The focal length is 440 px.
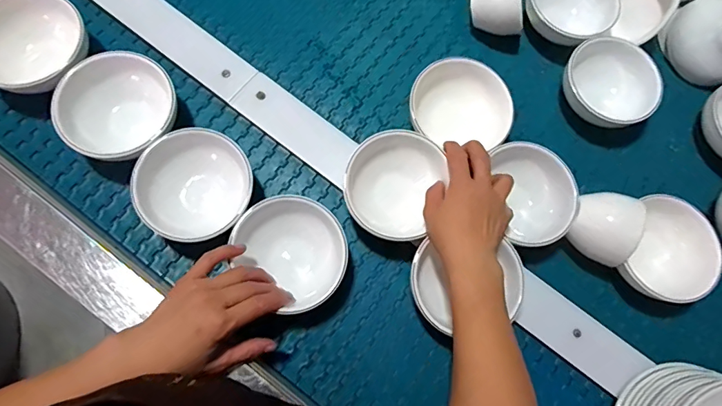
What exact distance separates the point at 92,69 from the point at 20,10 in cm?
10.8

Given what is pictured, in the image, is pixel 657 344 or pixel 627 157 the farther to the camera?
pixel 627 157

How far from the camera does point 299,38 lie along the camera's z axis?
1.823ft

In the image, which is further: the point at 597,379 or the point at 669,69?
the point at 669,69

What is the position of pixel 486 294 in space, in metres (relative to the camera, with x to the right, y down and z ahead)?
(0.109, 0.079, 0.384)

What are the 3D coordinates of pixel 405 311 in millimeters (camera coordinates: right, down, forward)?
(48, 117, 476)

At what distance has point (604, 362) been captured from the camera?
0.475 metres

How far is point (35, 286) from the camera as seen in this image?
1221 millimetres

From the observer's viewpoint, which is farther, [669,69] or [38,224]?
[669,69]

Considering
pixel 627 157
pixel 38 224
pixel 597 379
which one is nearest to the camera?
pixel 38 224

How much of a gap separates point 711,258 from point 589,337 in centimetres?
15.0

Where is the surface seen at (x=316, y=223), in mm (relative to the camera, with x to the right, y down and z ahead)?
(-47, 21, 465)

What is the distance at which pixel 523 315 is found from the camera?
19.15 inches

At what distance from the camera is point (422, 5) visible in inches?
22.96

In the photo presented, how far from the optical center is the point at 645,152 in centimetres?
55.7

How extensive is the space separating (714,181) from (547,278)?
0.260 meters

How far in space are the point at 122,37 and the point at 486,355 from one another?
528 millimetres

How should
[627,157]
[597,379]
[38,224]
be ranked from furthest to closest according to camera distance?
[627,157] → [597,379] → [38,224]

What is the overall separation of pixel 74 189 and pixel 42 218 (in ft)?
0.190

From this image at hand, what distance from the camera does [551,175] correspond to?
476 mm

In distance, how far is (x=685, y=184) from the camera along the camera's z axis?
0.547 metres

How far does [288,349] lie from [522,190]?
1.002 ft

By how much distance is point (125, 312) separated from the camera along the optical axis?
431 mm
